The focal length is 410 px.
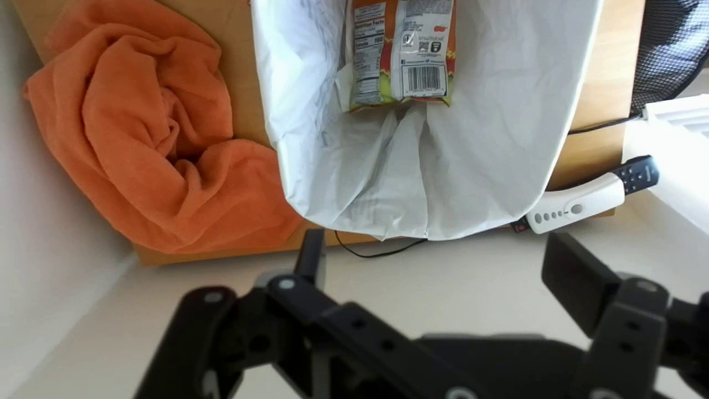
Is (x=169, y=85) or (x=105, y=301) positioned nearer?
(x=169, y=85)

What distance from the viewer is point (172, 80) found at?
0.53 meters

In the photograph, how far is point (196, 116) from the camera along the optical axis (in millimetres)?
566

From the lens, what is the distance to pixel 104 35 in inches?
19.69

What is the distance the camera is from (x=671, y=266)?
1.740 feet

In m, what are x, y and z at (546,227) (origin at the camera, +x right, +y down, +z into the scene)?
(0.274, 0.038, 0.591)

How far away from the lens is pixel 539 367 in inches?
3.41

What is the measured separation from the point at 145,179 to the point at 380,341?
495 mm

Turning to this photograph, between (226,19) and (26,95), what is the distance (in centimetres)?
28.6

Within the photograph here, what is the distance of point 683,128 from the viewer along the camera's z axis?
70.8 centimetres

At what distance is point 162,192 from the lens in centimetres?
50.6

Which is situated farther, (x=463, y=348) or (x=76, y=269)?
(x=76, y=269)

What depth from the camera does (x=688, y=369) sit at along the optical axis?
0.11m

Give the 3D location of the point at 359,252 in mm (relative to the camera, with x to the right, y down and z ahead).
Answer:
(3, 85, 665)

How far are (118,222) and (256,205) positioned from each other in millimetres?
180

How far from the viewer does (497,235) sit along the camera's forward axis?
0.65 metres

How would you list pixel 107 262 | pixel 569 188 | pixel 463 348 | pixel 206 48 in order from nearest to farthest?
pixel 463 348 < pixel 206 48 < pixel 569 188 < pixel 107 262

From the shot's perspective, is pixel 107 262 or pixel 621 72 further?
pixel 107 262

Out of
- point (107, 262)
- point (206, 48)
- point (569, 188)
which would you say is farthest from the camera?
point (107, 262)

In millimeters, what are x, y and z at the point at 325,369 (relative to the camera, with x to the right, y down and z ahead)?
(-8, 40, 97)

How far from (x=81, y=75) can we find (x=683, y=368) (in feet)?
1.96

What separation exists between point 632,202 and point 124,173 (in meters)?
0.74

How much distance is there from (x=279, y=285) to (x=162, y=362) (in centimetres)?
3.6
